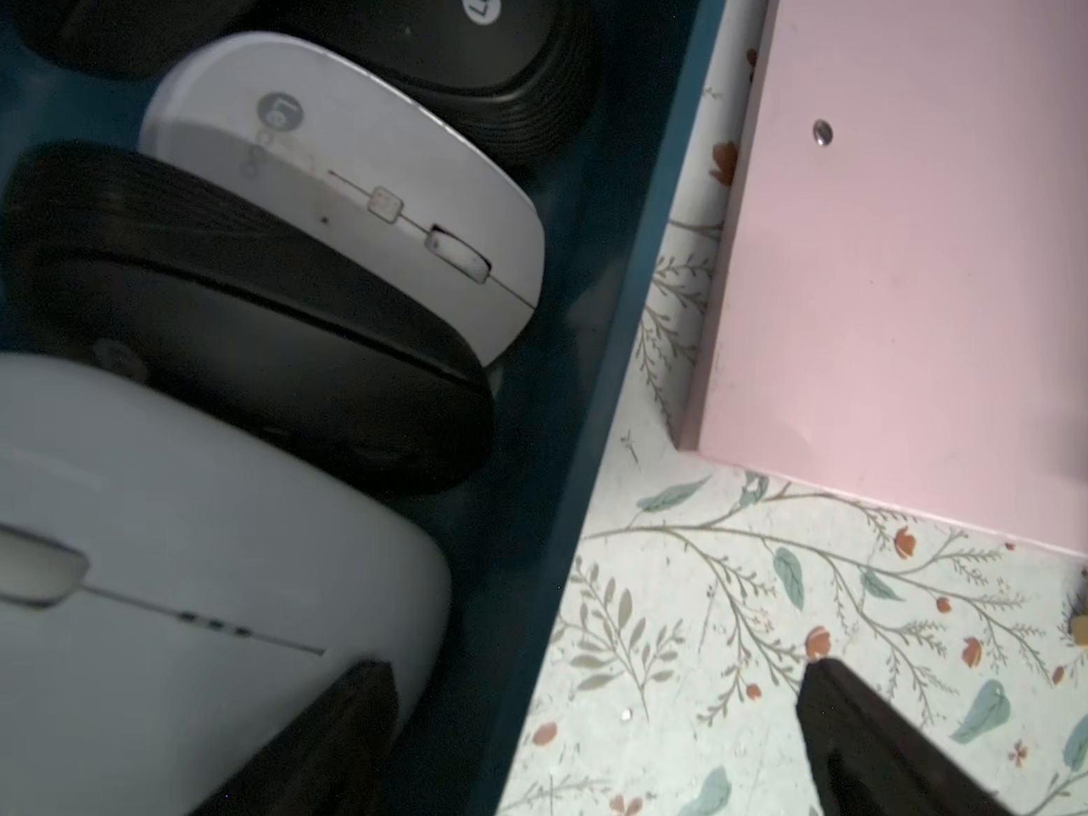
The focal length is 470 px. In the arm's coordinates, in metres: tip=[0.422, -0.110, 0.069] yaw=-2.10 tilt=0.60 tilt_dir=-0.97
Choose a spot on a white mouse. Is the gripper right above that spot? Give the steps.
White mouse: pixel (140, 580)
Spot straight below the gripper: (554, 620)
Error right in the picture ≈ -0.072 m
Error up in the picture ≈ 0.026 m
Picture right, in the arm's axes = (cos(yaw), sin(yaw)) = (cos(-2.10), sin(-2.10)) = (-0.505, -0.863)
Picture up, in the arm's axes = (-sin(yaw), cos(yaw)) = (0.863, -0.505)
Move = error right · picture right + error up · picture up = -0.072 · (-0.505, -0.863) + 0.026 · (0.863, -0.505) = (0.059, 0.049) m
New position = tip + move = (0.422, -0.110) + (0.059, 0.049) = (0.481, -0.061) m
Length of the move = √(0.059² + 0.049²) = 0.077 m
Lined up (within 0.02 m)? 0.077 ≥ 0.02, so no
